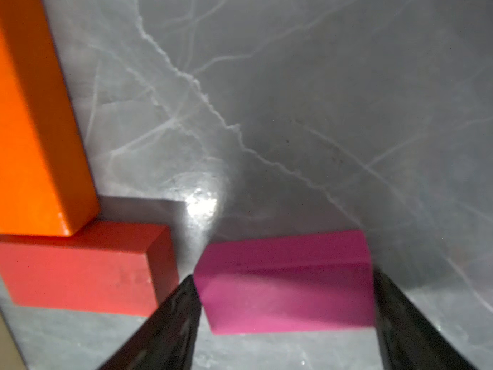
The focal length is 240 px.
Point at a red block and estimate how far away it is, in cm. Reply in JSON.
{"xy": [81, 272], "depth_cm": 8.8}
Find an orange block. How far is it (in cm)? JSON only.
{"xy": [6, 90], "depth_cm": 6.7}
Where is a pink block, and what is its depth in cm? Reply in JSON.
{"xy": [281, 291], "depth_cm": 8.3}
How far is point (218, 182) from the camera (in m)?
0.087
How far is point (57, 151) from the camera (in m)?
0.077
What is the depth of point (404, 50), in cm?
6.9
